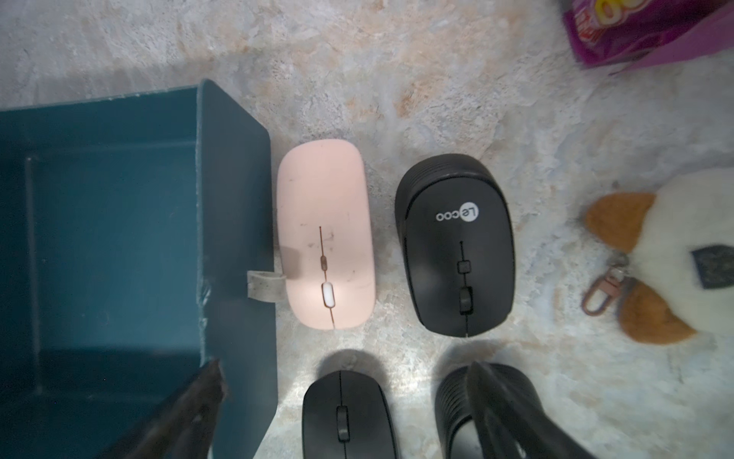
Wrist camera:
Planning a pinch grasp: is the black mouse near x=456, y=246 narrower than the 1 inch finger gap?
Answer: nope
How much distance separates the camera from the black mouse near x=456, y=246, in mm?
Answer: The black mouse near x=456, y=246 appears at a camera distance of 135 millimetres.
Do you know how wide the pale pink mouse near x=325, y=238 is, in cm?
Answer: The pale pink mouse near x=325, y=238 is roughly 5.7 centimetres across.
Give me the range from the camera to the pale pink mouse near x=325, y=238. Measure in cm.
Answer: From the lens, the pale pink mouse near x=325, y=238 is about 15.0 centimetres away.
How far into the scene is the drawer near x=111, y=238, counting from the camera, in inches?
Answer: The estimated depth of the drawer near x=111, y=238 from the camera is 7.7 inches.
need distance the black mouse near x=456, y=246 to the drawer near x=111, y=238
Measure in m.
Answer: The actual distance between the black mouse near x=456, y=246 and the drawer near x=111, y=238 is close to 0.245 metres.
